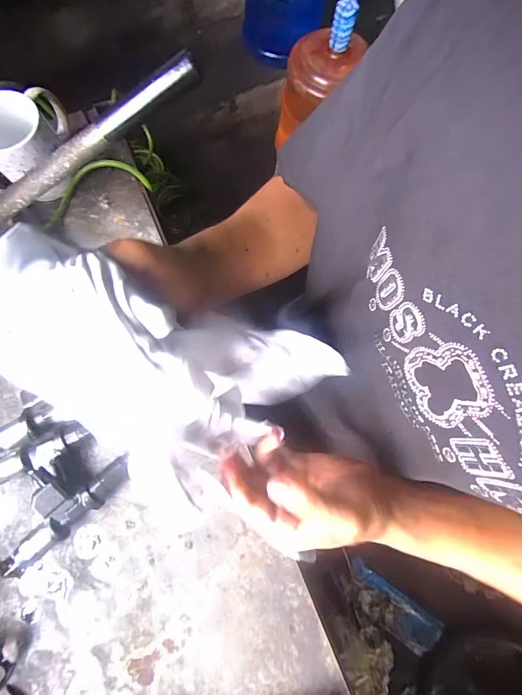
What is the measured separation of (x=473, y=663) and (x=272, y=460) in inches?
57.22

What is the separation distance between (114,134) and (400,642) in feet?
5.20

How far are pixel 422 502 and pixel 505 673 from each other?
1455 millimetres

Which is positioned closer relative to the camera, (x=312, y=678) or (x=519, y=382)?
(x=519, y=382)

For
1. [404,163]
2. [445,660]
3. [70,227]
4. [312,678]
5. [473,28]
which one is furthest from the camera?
[445,660]

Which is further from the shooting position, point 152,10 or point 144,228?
point 152,10

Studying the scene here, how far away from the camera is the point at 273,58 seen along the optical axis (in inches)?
41.70

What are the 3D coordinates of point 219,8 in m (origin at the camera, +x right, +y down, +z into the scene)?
(-0.146, -1.176, 1.070)

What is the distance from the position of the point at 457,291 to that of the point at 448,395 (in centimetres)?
6.5

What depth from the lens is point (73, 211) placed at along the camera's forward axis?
431 mm

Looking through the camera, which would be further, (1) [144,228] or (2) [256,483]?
(1) [144,228]

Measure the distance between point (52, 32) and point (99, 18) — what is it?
16.4 cm

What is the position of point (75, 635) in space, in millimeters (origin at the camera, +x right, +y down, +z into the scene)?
(-185, 281, 364)

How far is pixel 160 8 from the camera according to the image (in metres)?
0.96

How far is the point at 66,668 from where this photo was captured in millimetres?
358

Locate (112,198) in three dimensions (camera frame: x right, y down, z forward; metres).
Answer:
(-0.201, -0.203, 0.436)

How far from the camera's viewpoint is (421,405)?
23.8 centimetres

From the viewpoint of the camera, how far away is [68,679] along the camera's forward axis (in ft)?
1.17

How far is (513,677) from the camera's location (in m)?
1.23

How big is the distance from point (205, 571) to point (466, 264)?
0.37 meters

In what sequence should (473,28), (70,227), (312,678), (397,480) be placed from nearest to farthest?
1. (473,28)
2. (397,480)
3. (312,678)
4. (70,227)

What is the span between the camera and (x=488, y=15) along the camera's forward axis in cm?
14.4

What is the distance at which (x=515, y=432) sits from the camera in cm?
17.9
